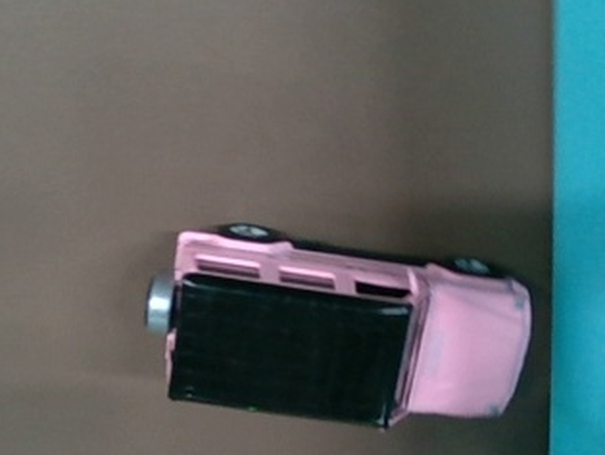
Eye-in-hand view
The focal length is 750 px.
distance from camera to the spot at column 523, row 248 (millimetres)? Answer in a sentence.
Along the camera's viewing axis, the spot at column 523, row 248 is 273 mm out.
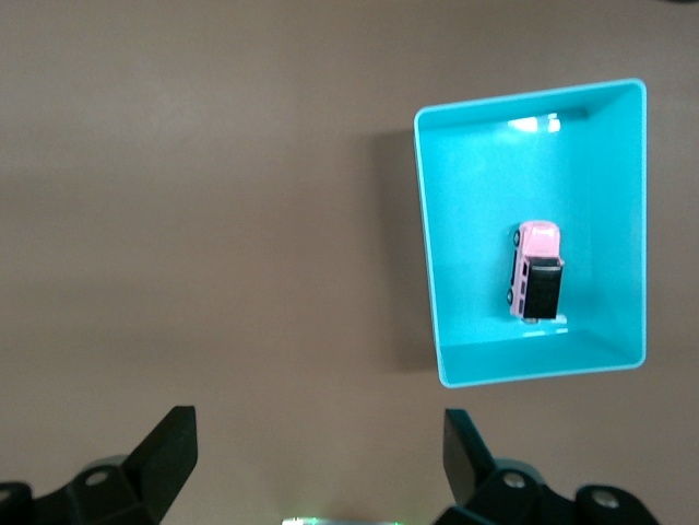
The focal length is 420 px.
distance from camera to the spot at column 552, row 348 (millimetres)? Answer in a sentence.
Along the camera's viewing axis, the spot at column 552, row 348 is 555 mm out.
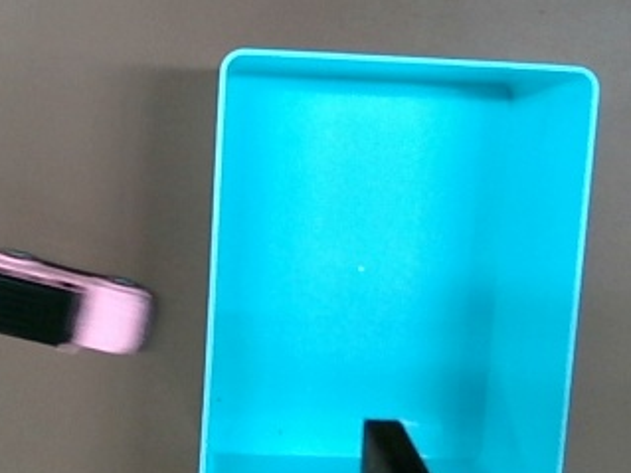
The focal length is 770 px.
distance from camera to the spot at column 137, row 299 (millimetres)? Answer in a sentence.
Along the camera's viewing axis, the spot at column 137, row 299 is 567 mm out.
